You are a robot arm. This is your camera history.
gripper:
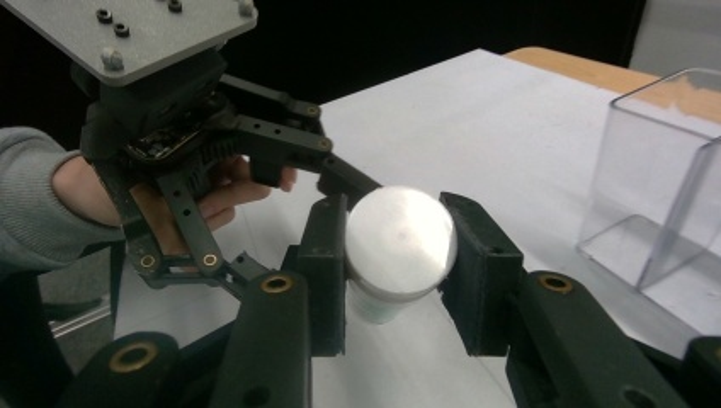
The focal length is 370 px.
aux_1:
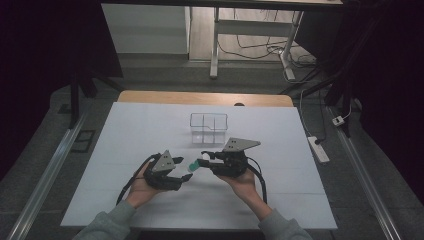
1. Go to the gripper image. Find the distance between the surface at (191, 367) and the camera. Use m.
0.061
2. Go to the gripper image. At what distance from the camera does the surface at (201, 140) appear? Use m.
0.170
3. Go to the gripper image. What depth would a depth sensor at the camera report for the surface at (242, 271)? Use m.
0.144
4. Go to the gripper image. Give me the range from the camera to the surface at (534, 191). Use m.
0.286
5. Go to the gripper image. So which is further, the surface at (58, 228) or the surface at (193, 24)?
surface at (58, 228)
